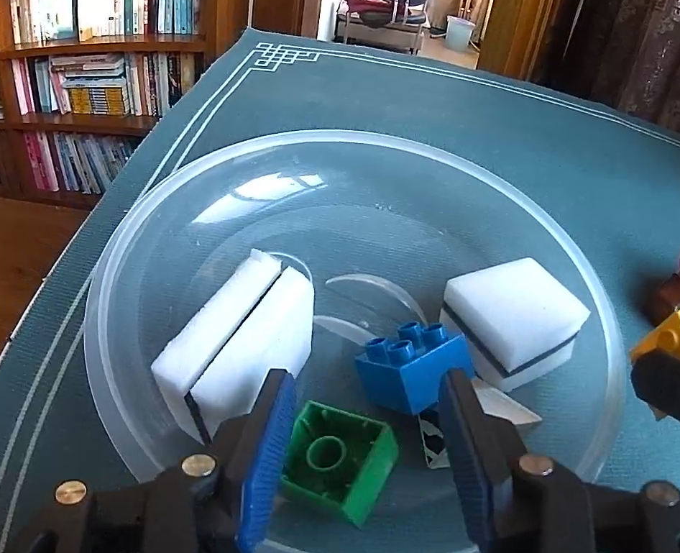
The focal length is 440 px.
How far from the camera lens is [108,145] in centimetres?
119.3

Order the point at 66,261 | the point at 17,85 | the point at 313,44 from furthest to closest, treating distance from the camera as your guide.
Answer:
the point at 17,85
the point at 313,44
the point at 66,261

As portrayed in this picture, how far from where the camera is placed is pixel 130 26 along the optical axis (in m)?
0.952

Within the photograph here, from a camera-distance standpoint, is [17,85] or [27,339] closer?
[27,339]

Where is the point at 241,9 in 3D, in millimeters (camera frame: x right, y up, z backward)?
(-269, 701, -993)

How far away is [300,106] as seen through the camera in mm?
346

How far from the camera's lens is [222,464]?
80mm

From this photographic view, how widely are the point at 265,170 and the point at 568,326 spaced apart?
167 millimetres

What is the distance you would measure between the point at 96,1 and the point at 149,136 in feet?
3.364

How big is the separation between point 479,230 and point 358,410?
0.126 metres

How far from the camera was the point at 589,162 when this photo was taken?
13.76 inches

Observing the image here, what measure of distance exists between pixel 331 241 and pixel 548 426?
139 mm

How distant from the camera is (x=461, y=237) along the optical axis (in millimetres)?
241

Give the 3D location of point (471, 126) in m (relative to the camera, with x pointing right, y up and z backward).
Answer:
(0.115, 0.133, -0.361)

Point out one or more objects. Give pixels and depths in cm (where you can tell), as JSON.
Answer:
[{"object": "clear plastic bowl", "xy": [159, 237]}, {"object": "green brick", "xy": [338, 454], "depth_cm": 13.4}, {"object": "blue brick", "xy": [409, 368], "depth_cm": 14.3}]

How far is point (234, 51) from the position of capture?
0.424 metres

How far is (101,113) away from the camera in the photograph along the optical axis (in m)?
1.134

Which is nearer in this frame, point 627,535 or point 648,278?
point 627,535
